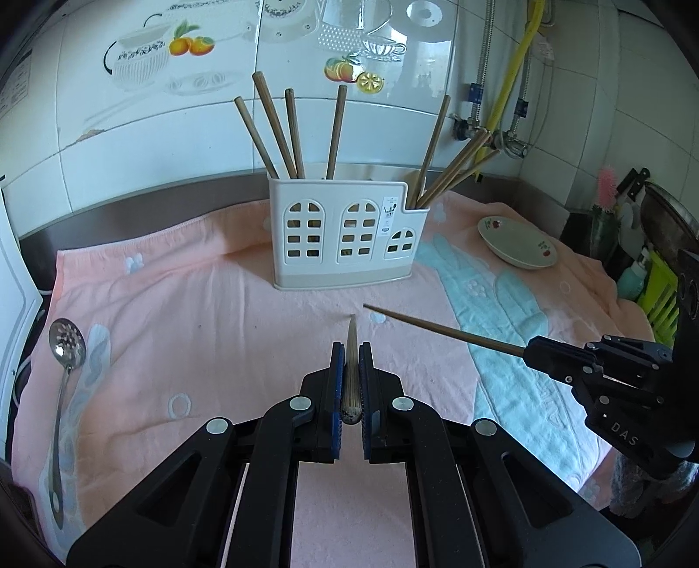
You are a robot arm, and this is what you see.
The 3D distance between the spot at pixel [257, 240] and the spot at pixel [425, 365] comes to 28.9 cm.
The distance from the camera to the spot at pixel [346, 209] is 28.0 cm.
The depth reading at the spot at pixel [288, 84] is 29.7 cm.
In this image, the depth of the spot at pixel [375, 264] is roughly 34.4 cm.
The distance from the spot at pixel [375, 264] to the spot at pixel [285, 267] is 11.4 cm.
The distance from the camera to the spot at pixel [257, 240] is 38.3 cm.
